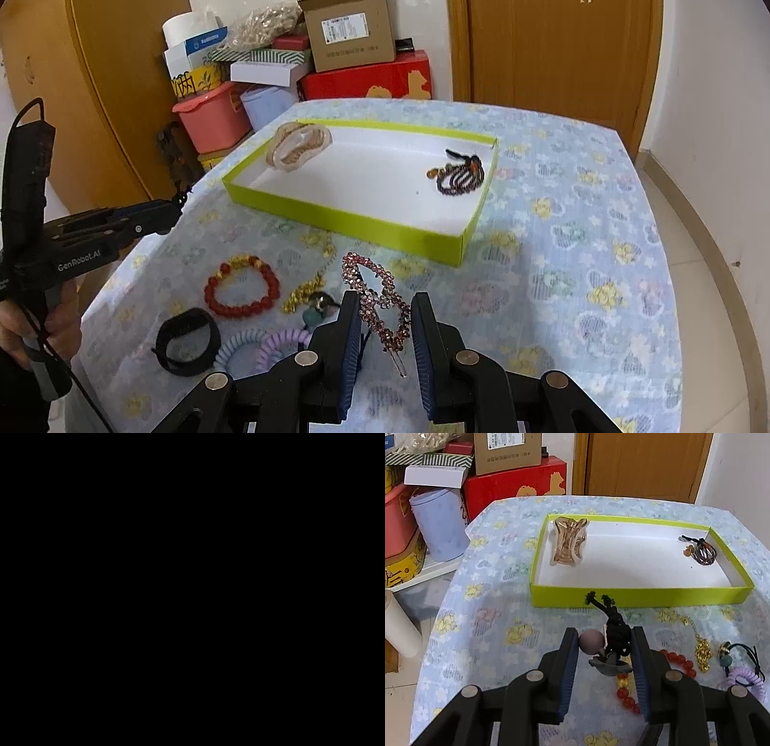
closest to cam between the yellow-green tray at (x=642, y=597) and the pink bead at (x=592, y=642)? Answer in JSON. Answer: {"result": "pink bead"}
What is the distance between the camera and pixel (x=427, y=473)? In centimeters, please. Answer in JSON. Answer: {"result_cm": 48.5}
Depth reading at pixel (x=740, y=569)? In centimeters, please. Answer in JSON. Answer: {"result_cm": 24.9}
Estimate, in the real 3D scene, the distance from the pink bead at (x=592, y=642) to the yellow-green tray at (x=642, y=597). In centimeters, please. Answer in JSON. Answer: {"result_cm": 12.4}
